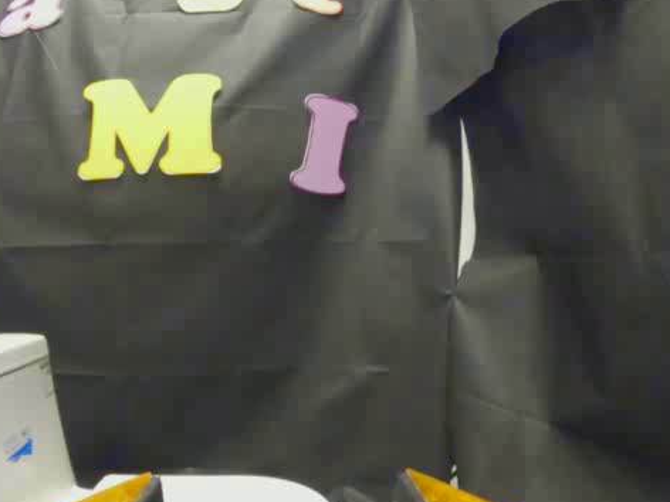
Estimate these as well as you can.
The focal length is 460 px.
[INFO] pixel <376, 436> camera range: 46.7in.
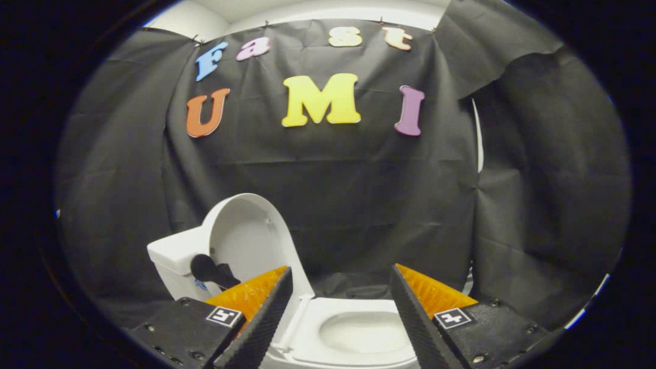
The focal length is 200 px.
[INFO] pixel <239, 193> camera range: 38.5in.
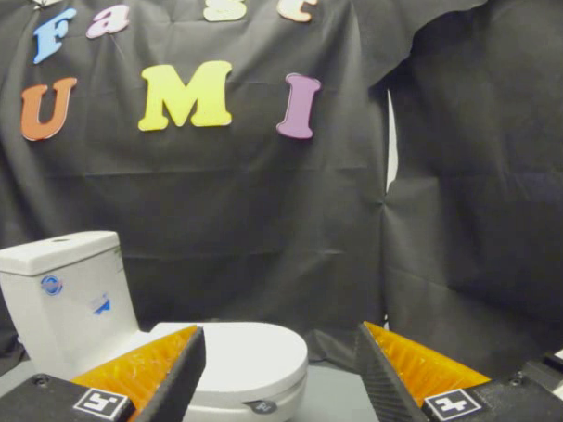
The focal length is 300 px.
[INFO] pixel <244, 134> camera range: 44.8in.
